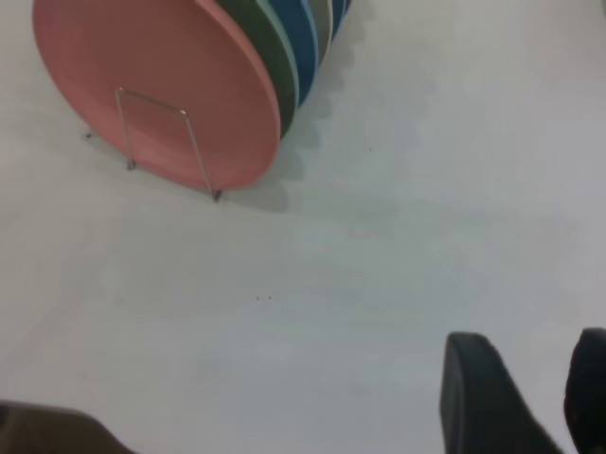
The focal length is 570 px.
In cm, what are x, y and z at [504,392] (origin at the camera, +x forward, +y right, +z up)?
(9.9, 3.5, -2.7)

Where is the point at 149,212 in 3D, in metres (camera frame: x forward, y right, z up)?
(0.497, -0.128, 0.017)

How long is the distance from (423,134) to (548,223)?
0.453 ft

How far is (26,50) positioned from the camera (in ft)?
1.934

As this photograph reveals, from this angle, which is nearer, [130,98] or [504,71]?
[130,98]

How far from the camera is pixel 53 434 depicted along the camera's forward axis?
40.3cm

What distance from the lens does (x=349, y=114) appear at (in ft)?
1.840

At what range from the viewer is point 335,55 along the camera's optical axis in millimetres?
601

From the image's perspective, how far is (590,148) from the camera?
0.548 metres

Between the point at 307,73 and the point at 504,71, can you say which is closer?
the point at 307,73

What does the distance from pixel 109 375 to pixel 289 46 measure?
271 millimetres

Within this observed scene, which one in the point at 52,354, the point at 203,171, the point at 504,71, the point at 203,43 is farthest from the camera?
the point at 504,71

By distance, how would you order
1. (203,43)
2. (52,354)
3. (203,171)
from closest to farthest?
(203,43) → (52,354) → (203,171)

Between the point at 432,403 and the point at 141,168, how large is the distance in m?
0.316

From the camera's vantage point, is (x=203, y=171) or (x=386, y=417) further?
(x=203, y=171)

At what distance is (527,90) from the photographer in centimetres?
58.4

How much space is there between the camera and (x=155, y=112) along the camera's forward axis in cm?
47.4

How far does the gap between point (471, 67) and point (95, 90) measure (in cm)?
37.0

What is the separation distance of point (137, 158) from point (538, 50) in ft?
1.403

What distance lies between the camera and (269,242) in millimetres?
485

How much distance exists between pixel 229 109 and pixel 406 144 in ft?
0.627

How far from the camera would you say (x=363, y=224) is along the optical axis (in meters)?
0.497

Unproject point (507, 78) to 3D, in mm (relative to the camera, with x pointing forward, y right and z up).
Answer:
(592, 214, 157)
